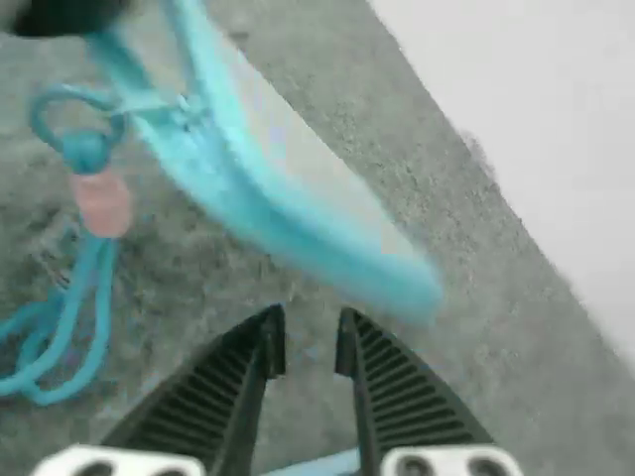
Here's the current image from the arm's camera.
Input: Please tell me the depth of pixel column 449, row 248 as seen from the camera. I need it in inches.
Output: around 14.3 in
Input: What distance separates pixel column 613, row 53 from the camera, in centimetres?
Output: around 40.8 cm
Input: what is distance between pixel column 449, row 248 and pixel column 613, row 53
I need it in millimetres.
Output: around 245 mm
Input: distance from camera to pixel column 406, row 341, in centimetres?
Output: around 30.0 cm
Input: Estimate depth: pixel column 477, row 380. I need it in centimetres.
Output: around 31.6 cm
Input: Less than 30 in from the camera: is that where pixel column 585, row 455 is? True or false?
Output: true
